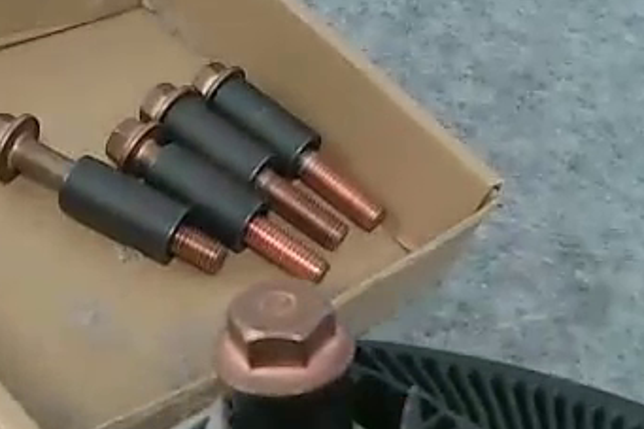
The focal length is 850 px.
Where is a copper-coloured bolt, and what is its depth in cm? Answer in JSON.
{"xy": [227, 206], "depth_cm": 25.2}
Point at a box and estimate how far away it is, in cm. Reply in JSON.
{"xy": [59, 348], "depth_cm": 22.8}
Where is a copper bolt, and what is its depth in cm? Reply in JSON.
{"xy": [286, 344], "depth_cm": 12.3}
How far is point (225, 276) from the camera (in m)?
0.254
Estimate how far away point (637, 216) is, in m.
0.341
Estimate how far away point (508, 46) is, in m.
0.386
